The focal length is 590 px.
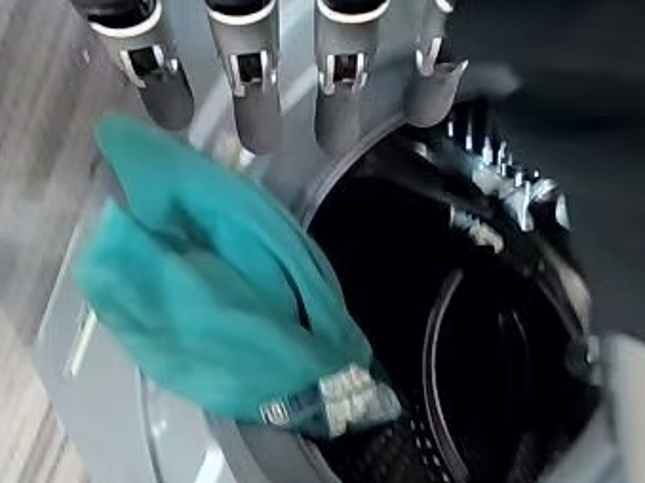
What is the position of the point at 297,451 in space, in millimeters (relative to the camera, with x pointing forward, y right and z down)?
(423, -18, 150)

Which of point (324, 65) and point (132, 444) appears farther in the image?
point (132, 444)

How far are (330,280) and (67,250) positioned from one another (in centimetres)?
34.8

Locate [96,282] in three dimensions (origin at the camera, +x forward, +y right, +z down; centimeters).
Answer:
(43.0, -16.6, 3.0)

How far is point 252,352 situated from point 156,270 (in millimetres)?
93

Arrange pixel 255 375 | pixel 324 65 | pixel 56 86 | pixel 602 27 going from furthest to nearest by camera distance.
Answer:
pixel 56 86 → pixel 255 375 → pixel 324 65 → pixel 602 27

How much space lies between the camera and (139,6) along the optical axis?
12.5 centimetres

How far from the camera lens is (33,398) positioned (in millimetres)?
685

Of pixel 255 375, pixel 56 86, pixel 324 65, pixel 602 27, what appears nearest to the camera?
pixel 602 27

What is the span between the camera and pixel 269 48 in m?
0.154

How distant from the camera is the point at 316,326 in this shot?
0.448 metres

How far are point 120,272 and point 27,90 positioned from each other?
0.820ft

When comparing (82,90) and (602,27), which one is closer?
(602,27)

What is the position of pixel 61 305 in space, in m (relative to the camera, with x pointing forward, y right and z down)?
(0.618, -0.275, 0.067)

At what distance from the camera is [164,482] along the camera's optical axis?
0.447 meters

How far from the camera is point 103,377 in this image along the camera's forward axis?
534mm

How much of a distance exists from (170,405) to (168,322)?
0.077 metres

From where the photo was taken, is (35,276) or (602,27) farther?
(35,276)

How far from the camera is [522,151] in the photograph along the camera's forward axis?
0.240 ft

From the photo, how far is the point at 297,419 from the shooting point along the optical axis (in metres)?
0.434

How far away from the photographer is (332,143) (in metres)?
0.199

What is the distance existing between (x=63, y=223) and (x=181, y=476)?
1.068 ft

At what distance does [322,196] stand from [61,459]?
536mm
